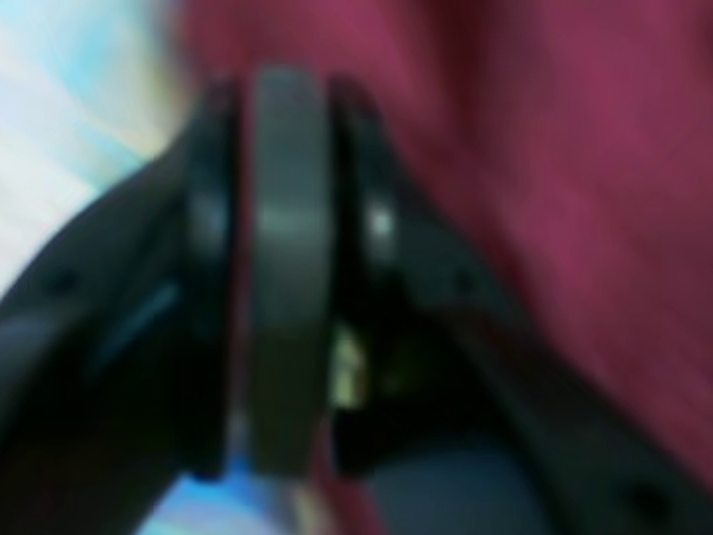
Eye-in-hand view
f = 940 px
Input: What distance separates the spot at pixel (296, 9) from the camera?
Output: 17.6 cm
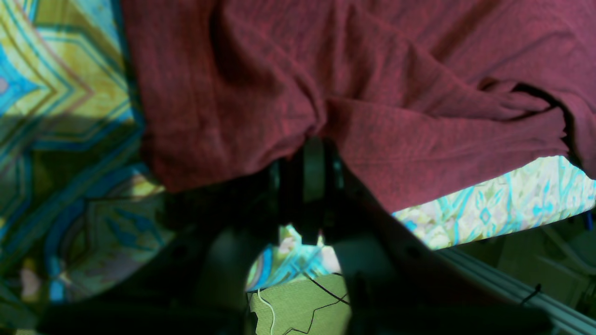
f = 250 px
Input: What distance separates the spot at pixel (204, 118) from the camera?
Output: 9.0 cm
